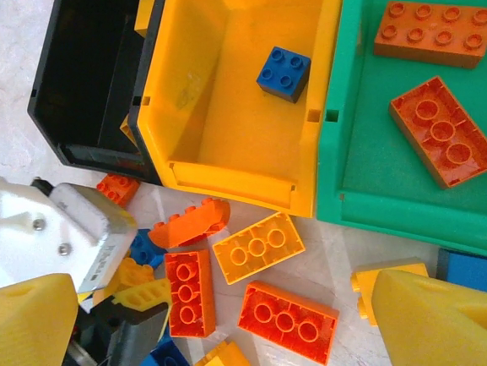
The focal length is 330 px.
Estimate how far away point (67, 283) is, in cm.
8.9
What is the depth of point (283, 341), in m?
0.227
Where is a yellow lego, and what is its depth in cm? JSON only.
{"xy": [363, 279], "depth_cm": 20.1}
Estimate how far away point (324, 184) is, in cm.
19.2
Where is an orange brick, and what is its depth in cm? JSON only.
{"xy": [438, 34], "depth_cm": 20.8}
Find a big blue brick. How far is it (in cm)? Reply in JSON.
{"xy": [283, 78], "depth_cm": 24.9}
